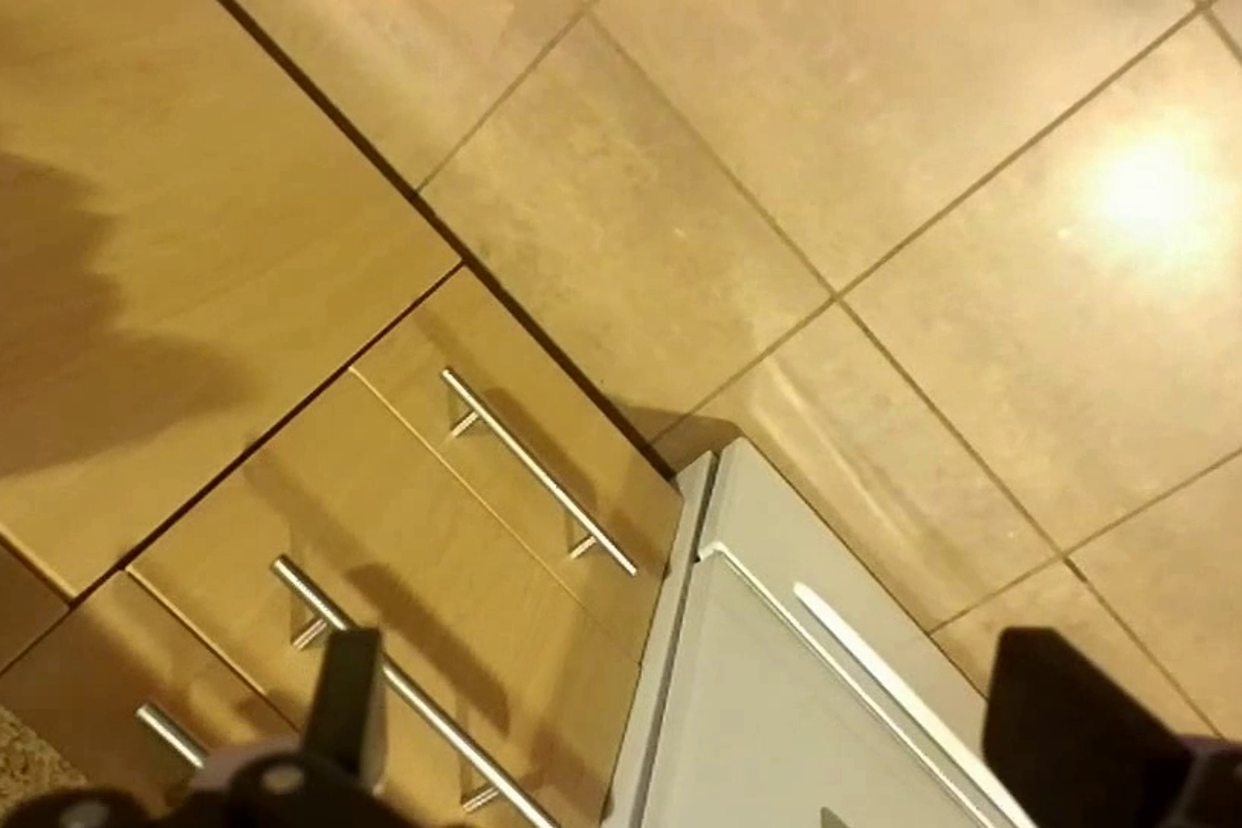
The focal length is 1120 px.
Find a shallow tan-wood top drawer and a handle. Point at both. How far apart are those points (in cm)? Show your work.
Shallow tan-wood top drawer: pixel (546, 460), depth ≈ 93.1 cm
Handle: pixel (478, 410), depth ≈ 83.5 cm
Difference across the image ≈ 6.3 cm
Depth difference = 93.1 − 83.5 = 9.6 cm
Distance = √(difference across the image² + depth difference²) = √(6.3² + 9.6²) = 11.5 cm
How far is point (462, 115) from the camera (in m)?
1.085
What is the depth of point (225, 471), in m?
0.624
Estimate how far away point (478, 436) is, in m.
0.866
